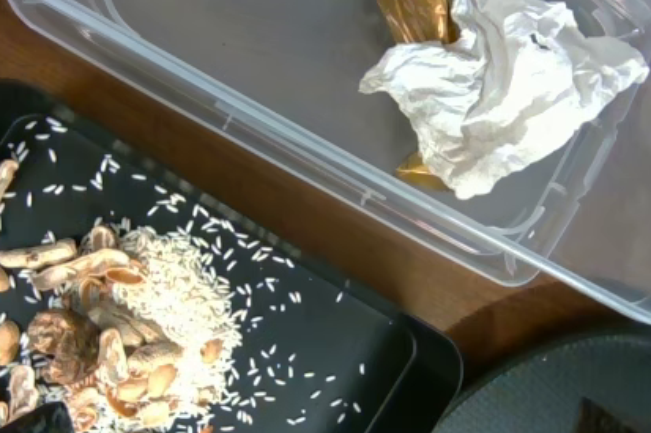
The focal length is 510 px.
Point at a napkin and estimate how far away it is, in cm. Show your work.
Position in the image: (508, 79)
Endpoints: (419, 151), (566, 4)
Apparent span = sqrt((566 - 419)**2 + (151 - 4)**2) = 208 px
Real span ~ 10.6 cm
Depth = focal length * real span / apparent span = 510 * 10.6 / 208 = 26.0 cm
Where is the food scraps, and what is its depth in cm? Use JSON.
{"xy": [114, 348], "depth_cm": 25.4}
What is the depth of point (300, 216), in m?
0.286
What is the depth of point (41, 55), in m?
0.247
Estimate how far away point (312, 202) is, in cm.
28.6
